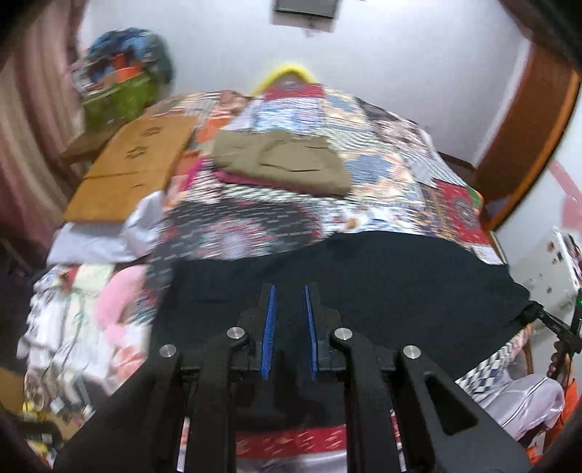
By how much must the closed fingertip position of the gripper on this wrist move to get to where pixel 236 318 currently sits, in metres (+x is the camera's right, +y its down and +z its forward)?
(-0.060, 0.056, 0.097)

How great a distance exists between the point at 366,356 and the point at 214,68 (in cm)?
174.3

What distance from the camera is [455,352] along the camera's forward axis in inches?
8.03

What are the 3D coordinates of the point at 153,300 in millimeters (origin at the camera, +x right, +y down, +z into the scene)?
(-162, 77, 218)

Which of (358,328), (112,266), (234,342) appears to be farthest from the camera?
(112,266)

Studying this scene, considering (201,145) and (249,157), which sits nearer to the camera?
(249,157)

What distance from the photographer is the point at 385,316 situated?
0.781 ft

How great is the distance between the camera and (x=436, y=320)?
0.232 m

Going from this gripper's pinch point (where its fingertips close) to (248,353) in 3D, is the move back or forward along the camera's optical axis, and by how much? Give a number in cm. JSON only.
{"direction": "back", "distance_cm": 6.2}

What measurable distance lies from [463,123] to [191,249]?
7.880 feet

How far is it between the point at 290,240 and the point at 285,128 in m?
0.432

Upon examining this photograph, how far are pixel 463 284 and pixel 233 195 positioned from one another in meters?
0.428

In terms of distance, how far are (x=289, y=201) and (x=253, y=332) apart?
1.125ft

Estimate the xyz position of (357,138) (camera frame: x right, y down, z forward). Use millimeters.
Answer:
(202, -298, 619)

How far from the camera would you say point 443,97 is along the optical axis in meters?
1.300

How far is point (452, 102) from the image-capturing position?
52.00 inches

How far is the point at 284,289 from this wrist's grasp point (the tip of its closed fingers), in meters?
0.136

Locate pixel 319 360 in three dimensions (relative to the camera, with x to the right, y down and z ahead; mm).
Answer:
(9, 42, 66)

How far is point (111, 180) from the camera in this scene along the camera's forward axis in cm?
46.5

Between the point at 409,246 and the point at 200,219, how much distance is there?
1.024 ft

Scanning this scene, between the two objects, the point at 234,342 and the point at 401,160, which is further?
the point at 401,160

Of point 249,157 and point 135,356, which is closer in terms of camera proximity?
point 135,356

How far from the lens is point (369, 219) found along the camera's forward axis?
15.52 inches

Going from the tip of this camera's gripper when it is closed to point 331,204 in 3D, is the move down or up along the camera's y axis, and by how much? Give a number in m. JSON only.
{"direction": "up", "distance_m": 0.095}

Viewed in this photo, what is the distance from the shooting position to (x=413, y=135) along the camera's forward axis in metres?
0.653

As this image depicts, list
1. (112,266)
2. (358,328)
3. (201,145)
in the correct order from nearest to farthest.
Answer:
(358,328), (112,266), (201,145)

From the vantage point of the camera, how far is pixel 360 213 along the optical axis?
0.411 metres
